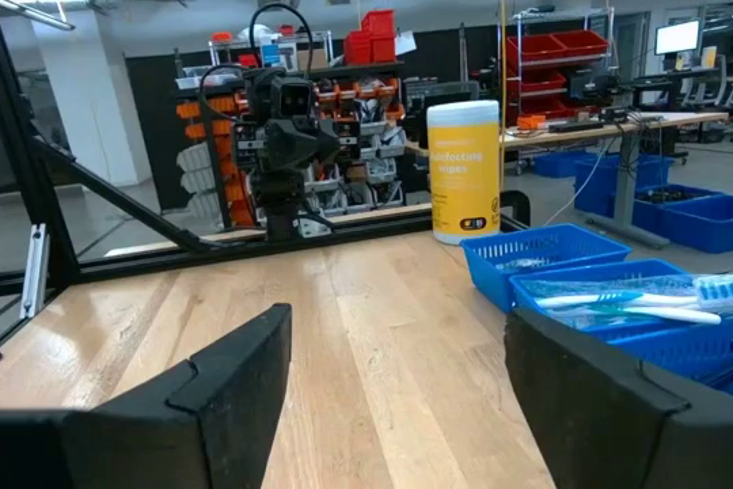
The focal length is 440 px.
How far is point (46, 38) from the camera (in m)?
4.455
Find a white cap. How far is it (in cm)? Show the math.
Position in the image: (463, 114)
Edge pixels: (426, 117), (499, 110)
Size in the image = sqrt((499 - 426)**2 + (117 - 110)**2) = 73 px
Physical size ~ 10.7 cm
Distance from the camera = focal length * physical size / size in the image = 440 * 10.7 / 73 = 64.5 cm
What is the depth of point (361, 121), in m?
2.230
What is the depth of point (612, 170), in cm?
292.6
